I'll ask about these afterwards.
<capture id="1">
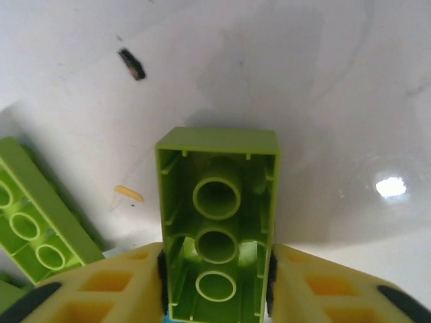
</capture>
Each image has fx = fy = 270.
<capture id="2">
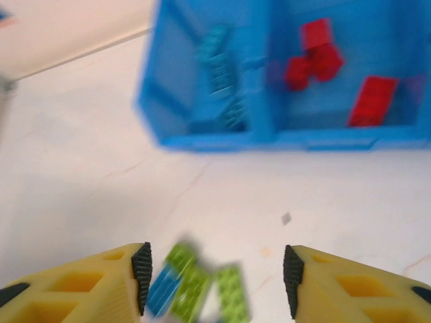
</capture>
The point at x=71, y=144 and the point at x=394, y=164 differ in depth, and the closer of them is the point at x=394, y=164.
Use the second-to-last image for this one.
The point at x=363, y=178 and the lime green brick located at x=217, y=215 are 0.049 meters apart.
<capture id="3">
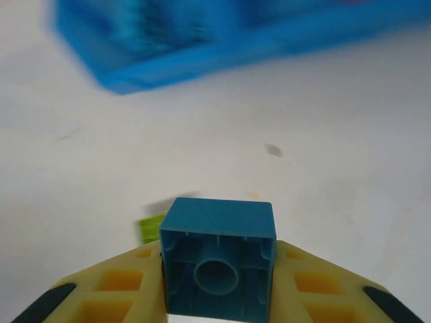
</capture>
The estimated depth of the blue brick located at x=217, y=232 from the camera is 0.070 meters.
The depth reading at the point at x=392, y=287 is 0.206 meters.
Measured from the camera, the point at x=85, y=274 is 0.067 meters away.
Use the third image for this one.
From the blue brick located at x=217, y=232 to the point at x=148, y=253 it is 0.026 meters.
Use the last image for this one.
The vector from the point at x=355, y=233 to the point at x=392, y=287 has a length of 0.047 meters.
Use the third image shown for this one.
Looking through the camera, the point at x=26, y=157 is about 0.411 meters away.
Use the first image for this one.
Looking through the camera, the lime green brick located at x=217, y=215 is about 0.077 meters away.
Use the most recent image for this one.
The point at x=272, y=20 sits 0.266 meters from the camera.
